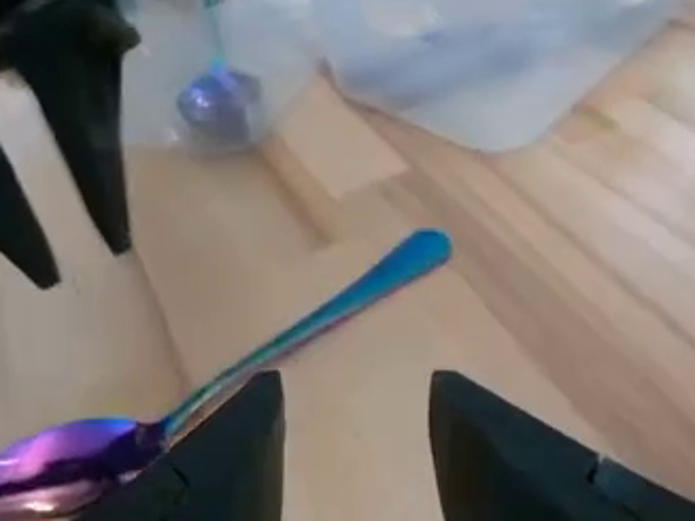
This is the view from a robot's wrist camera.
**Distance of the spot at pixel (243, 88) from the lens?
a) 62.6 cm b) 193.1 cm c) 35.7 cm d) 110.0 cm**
c

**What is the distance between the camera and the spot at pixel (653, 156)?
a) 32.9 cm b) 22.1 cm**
a

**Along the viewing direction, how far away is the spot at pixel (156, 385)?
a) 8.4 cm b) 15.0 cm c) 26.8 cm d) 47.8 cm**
c

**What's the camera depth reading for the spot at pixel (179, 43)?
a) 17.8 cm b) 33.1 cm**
b

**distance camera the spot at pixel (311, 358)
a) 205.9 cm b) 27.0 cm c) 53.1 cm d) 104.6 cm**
b

